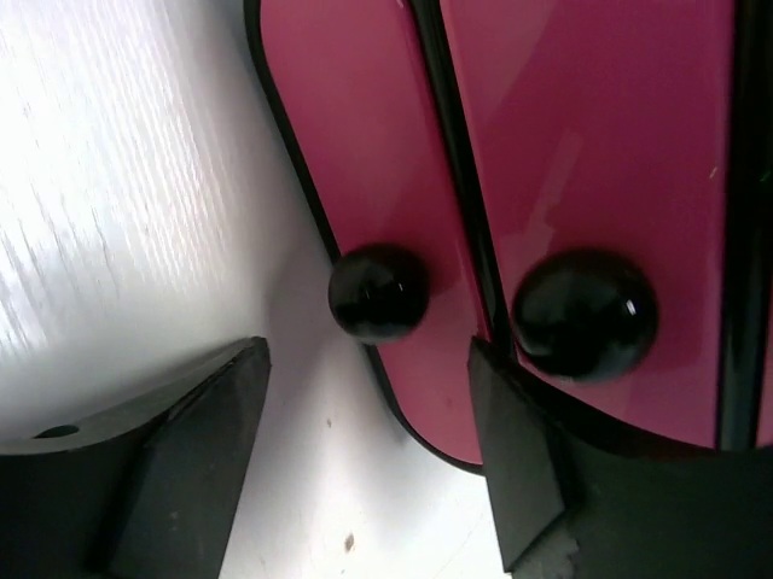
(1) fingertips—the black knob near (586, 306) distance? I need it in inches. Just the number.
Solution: 2.9
